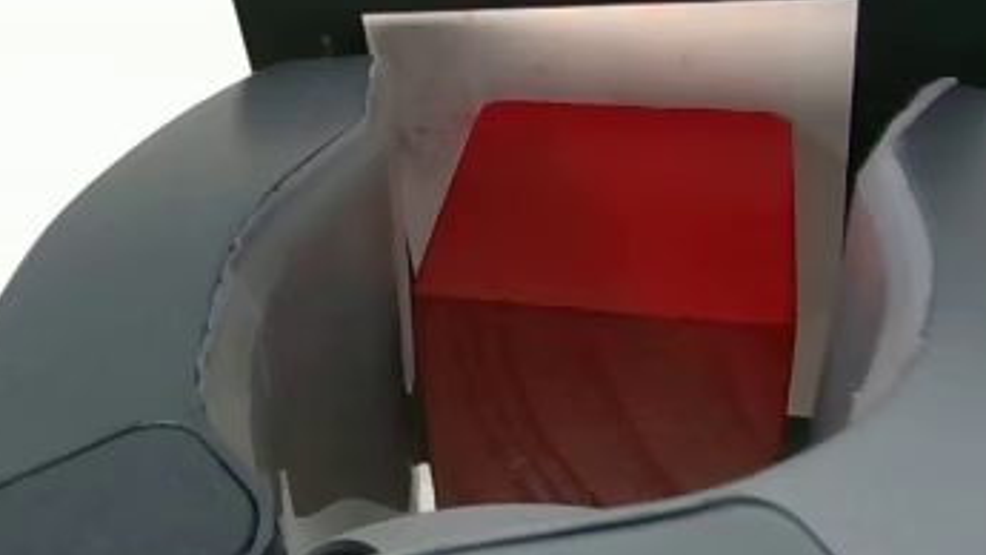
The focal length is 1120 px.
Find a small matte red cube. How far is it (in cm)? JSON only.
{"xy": [607, 270], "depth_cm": 12.3}
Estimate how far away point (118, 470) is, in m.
0.074
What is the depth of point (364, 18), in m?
0.150
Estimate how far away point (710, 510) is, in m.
0.063
